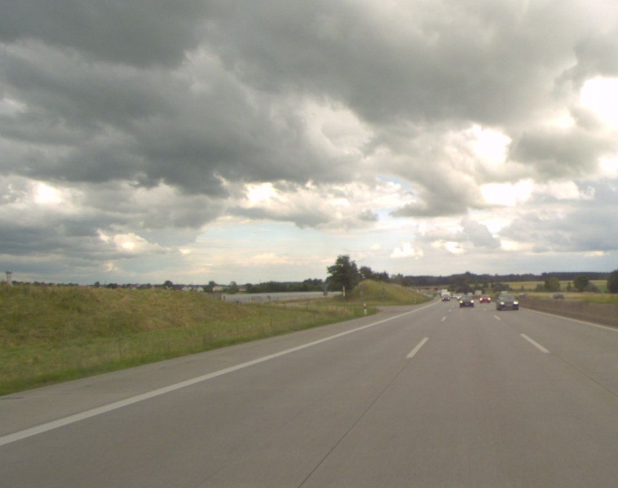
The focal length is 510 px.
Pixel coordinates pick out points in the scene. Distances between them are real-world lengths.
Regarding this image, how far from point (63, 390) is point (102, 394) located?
52.2 inches

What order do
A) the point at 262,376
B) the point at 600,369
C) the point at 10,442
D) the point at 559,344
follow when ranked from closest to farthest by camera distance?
the point at 10,442
the point at 600,369
the point at 262,376
the point at 559,344

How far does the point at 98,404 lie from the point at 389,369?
544 centimetres

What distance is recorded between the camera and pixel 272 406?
8.43 m

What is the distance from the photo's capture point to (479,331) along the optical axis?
68.8 ft

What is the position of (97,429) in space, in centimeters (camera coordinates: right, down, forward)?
(-270, 256, 795)

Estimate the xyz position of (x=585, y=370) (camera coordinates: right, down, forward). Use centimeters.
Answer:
(555, 252, 914)

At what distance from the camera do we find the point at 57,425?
27.6 ft

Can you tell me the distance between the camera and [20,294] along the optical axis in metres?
46.6

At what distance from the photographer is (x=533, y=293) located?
53.5 meters

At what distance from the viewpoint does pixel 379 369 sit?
11451 mm

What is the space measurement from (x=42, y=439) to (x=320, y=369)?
5.79 meters

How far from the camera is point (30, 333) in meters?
39.4

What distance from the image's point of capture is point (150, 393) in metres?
10.5

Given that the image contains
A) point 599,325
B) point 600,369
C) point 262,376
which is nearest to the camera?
point 600,369

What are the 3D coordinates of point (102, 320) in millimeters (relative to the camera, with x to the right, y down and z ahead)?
(-15294, 6362, 47318)

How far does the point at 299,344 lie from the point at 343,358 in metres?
4.99

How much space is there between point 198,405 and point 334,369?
3.86m

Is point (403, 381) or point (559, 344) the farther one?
point (559, 344)

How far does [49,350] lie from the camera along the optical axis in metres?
33.3

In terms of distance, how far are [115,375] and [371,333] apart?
1149 cm

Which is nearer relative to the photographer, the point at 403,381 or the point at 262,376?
the point at 403,381

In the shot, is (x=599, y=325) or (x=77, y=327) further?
(x=77, y=327)
